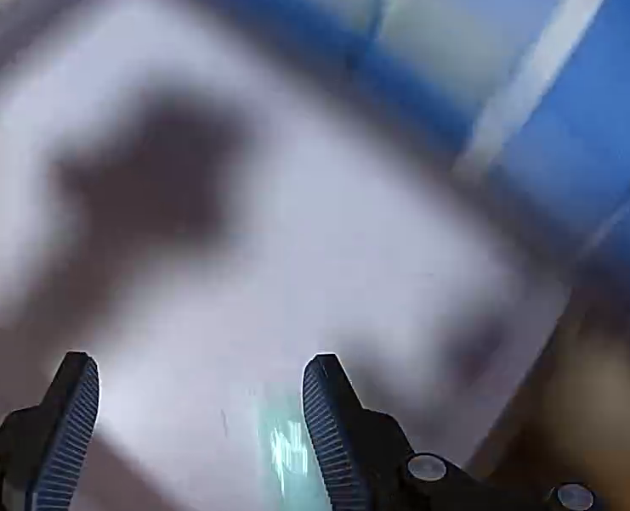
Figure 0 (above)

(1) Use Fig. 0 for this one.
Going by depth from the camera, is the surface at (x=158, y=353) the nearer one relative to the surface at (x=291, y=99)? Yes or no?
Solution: yes
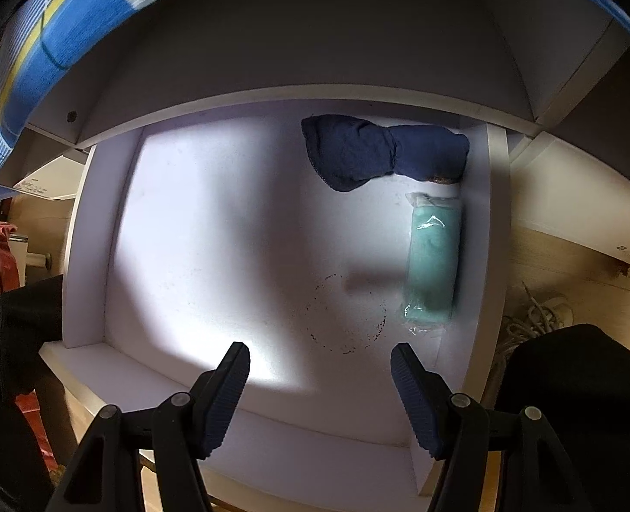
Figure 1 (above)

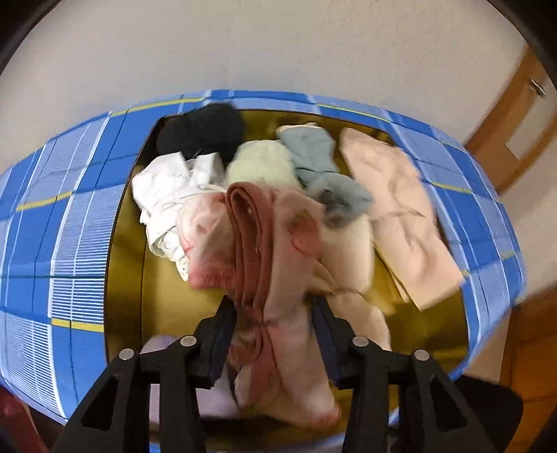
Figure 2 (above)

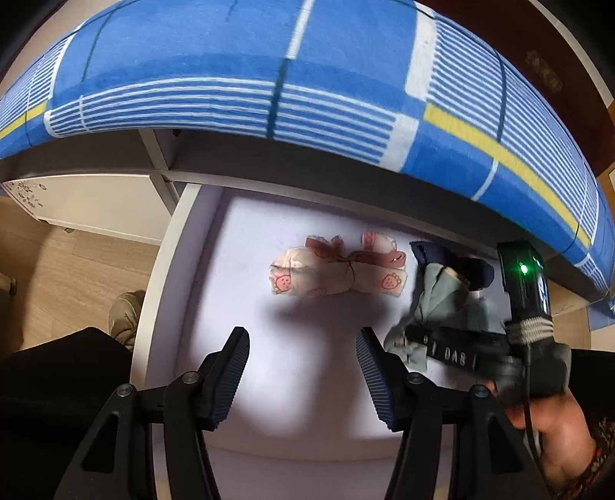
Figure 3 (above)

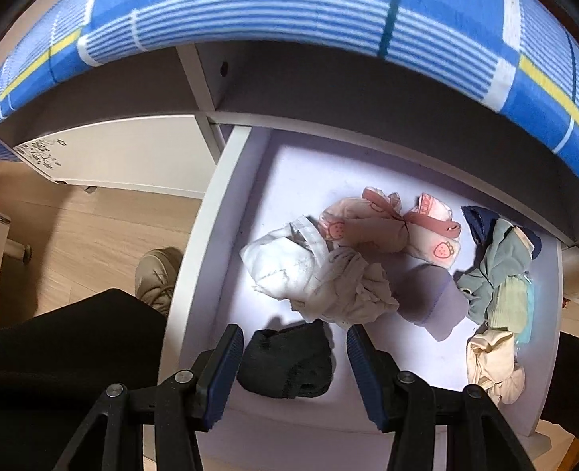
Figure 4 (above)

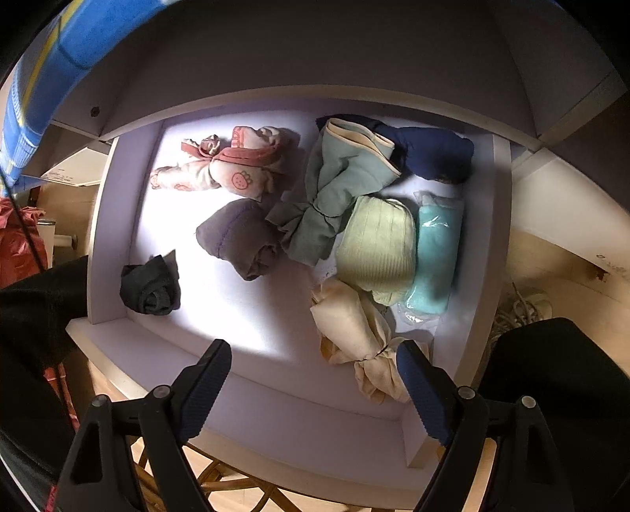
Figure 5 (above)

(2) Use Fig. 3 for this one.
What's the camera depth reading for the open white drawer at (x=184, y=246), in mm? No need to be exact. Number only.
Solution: 204
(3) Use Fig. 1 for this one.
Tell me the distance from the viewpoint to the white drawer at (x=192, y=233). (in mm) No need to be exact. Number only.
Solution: 257
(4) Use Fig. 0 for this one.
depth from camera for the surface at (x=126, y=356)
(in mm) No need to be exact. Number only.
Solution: 311
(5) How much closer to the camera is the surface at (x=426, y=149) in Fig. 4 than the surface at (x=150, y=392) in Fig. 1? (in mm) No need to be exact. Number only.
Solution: 32
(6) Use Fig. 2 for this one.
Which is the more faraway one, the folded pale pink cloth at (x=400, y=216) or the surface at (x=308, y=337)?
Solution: folded pale pink cloth at (x=400, y=216)
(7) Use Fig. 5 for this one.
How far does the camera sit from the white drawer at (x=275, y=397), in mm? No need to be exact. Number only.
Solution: 225
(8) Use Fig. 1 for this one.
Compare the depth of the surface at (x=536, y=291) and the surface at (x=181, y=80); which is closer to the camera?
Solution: surface at (x=181, y=80)
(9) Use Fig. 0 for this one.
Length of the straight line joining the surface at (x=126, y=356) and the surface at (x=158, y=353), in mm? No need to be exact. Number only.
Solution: 21
